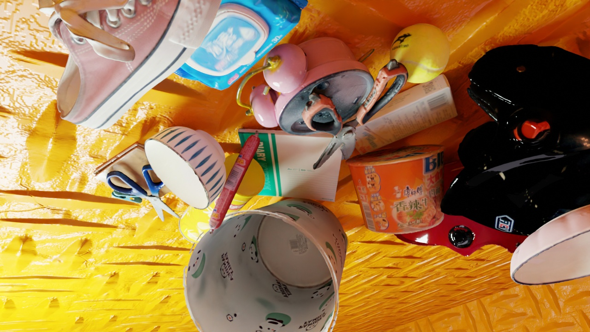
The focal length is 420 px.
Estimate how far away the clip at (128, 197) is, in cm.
68.5
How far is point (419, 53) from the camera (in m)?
0.44
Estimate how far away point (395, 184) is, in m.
0.60
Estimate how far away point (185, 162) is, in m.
0.53
